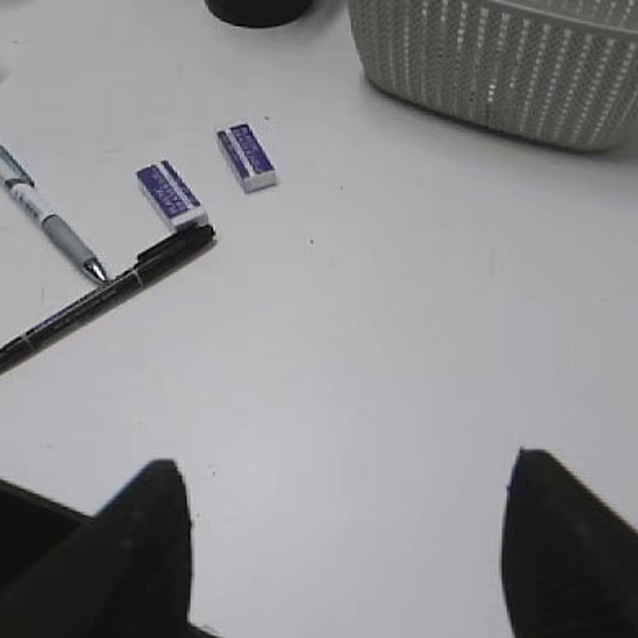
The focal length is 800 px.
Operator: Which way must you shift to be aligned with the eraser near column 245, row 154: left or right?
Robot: Left
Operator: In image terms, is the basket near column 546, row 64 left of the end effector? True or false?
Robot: False
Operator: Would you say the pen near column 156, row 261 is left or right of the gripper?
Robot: Left
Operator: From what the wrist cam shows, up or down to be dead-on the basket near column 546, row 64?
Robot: Up
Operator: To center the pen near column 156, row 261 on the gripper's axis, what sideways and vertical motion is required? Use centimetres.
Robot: Left: 9.5 centimeters / down: 5.8 centimeters
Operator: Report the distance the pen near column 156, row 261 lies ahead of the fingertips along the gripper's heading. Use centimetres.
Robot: 30.3 centimeters
